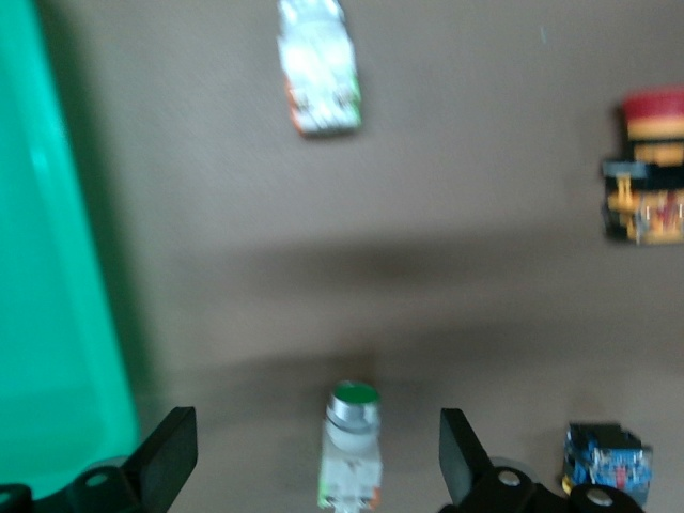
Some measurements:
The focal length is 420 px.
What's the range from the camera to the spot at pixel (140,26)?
~7.9 inches
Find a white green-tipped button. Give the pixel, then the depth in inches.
(351,445), 8.6 inches
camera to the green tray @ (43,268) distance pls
~8.6 inches
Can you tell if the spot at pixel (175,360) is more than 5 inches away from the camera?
yes
